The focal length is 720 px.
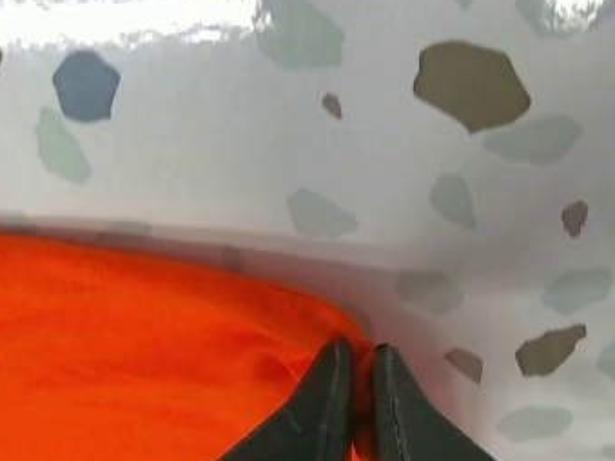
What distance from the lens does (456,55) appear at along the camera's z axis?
12.3 centimetres

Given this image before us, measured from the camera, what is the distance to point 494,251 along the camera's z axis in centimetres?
14.7

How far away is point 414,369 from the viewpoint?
0.17 m

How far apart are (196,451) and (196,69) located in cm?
11.2

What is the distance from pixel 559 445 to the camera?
183 mm

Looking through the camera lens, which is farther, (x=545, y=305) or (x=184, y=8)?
(x=545, y=305)

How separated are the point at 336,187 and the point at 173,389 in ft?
0.24

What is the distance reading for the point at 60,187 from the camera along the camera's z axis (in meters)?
0.15

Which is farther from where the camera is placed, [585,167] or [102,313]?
[102,313]

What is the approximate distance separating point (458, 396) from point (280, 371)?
0.04 meters

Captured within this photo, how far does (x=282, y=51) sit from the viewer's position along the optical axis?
128 millimetres

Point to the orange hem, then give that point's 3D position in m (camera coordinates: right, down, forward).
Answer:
(13, 356), at (-0.075, 0.033, 0.187)

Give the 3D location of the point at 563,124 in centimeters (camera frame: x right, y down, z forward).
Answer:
(4.6, -1.9, 12.7)

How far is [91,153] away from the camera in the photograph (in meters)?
0.15

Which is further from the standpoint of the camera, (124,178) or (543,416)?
(543,416)

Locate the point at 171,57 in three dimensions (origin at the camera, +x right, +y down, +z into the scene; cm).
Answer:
(-2.4, -3.1, 13.2)

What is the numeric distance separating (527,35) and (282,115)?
0.151 feet

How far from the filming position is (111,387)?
0.617 feet
